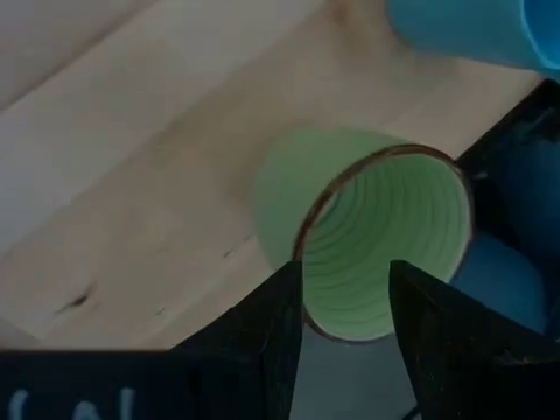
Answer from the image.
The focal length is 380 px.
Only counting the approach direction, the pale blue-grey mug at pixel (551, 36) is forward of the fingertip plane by 10.8 cm.
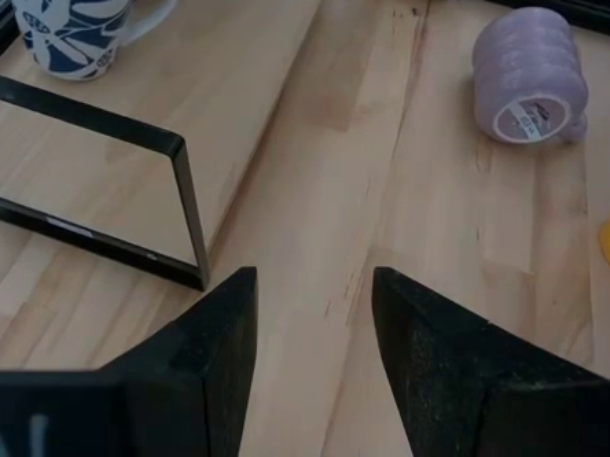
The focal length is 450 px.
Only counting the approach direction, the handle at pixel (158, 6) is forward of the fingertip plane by 29.0 cm.
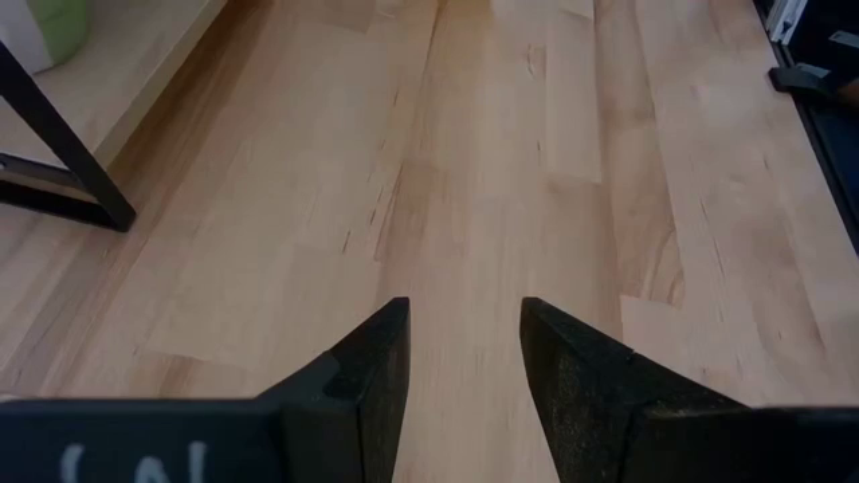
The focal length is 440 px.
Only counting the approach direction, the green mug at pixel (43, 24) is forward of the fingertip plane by 9.8 cm.
